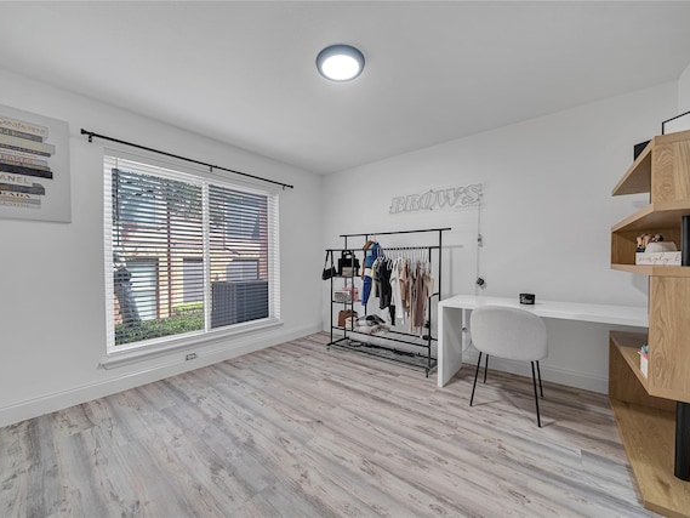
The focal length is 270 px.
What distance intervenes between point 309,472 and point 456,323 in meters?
1.91

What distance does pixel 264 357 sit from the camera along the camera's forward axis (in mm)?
3284

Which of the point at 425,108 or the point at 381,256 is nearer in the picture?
the point at 425,108

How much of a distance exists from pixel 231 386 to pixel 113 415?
0.85 meters

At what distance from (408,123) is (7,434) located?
401cm

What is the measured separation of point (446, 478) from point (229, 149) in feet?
12.0

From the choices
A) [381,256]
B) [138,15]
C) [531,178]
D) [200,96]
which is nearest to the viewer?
[138,15]

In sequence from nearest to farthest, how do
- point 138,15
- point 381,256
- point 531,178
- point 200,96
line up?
point 138,15, point 200,96, point 531,178, point 381,256

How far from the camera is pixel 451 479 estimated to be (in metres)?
1.47

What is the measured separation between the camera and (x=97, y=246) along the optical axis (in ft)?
7.65

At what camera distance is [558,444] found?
1725mm

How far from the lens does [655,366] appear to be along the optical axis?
1233 millimetres

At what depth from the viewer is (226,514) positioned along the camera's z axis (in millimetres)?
1260

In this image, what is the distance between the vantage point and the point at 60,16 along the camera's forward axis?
149cm

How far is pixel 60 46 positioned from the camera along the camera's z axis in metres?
1.71

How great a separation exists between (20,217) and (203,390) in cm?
192

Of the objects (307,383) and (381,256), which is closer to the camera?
(307,383)

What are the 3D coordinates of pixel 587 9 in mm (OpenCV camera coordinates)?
(1306, -1348, 1484)

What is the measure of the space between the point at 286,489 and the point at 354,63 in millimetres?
2576

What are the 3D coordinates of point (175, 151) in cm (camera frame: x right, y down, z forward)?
(-178, -113, 282)

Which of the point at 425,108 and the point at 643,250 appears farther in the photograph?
the point at 425,108

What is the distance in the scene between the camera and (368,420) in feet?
6.57

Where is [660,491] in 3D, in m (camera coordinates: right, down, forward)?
(1.49, 1.10, 1.30)
